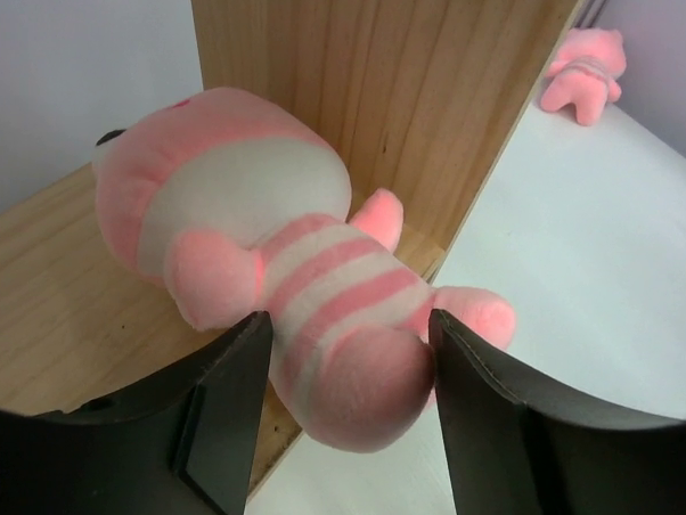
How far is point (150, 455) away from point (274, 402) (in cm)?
14.3

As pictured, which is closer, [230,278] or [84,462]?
[84,462]

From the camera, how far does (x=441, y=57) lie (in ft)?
0.624

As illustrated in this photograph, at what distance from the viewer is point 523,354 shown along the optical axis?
46.8 cm

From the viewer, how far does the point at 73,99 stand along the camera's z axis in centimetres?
44.0

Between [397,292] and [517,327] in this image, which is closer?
[397,292]

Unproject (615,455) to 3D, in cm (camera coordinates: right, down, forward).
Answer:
(2.9, 2.1, 4.7)

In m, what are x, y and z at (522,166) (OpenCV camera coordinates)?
(0.261, -0.132, 0.645)

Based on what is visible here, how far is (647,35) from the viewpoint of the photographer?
73.1cm

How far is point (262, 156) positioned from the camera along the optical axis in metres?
0.173

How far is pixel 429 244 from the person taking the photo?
0.859 feet

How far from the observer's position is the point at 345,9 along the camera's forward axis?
0.664 ft

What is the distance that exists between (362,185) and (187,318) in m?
0.149

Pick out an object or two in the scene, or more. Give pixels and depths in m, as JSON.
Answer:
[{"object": "shelf", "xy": [430, 99], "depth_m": 0.207}, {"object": "pink pig", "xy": [282, 272], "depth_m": 0.151}]

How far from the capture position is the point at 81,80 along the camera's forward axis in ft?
1.414

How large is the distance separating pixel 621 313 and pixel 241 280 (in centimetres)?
51.6

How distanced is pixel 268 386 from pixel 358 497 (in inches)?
9.00

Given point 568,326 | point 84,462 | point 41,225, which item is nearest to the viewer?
point 84,462
